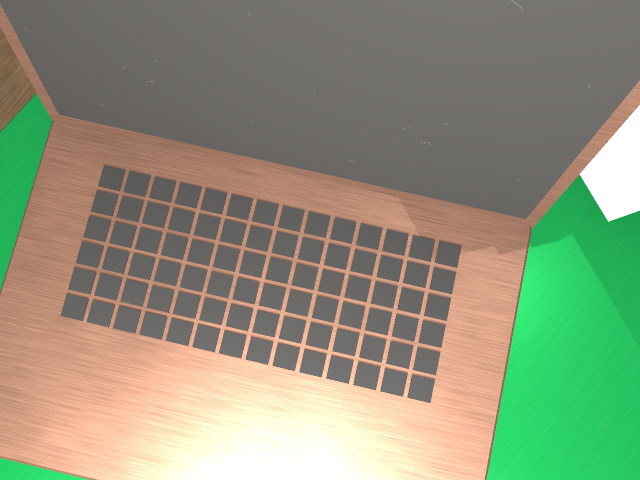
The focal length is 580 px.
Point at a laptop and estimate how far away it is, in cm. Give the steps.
Position in the image: (289, 227)
Edges: (16, 240), (529, 240)
Size in pixels = 529 - 16 = 513 px
Real size: about 36.5 cm
Distance = focal length * real size / size in pixels = 580 * 36.5 / 513 = 41.3 cm
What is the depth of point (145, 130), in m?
0.41
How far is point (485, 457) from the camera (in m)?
0.39
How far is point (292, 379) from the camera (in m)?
0.40
